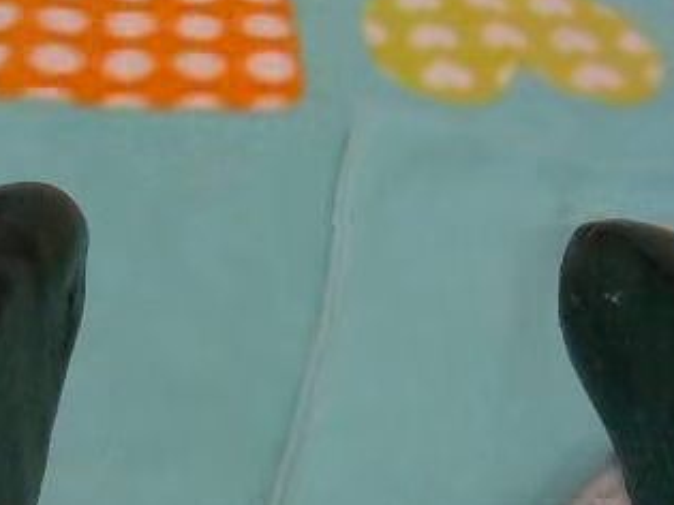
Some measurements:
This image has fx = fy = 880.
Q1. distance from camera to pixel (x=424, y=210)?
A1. 11.1in.

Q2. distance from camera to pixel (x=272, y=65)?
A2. 12.9in.

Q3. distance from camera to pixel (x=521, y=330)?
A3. 10.0in.

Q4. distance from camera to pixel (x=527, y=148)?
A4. 12.4in.

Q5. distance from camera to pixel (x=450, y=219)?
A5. 11.1in.

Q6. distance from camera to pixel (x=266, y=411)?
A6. 8.9in.

